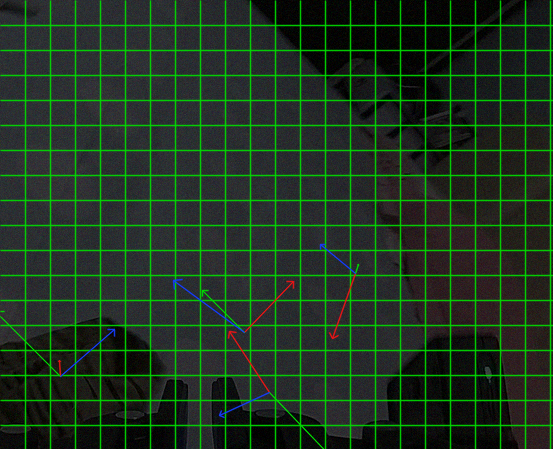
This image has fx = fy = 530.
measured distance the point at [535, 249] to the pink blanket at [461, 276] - 503 millimeters
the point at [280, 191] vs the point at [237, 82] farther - The point at [237, 82]
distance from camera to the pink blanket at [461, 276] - 973 millimeters
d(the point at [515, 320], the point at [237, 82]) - 689 millimeters
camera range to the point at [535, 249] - 1327 millimeters
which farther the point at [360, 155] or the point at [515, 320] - The point at [360, 155]
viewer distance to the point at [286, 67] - 1285 millimeters
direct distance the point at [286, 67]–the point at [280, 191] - 674 millimeters
